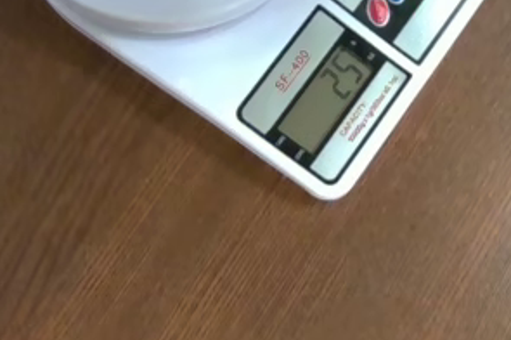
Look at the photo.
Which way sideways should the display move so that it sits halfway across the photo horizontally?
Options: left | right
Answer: left
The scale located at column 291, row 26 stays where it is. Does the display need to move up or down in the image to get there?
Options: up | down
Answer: up
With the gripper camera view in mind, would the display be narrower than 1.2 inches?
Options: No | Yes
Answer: Yes
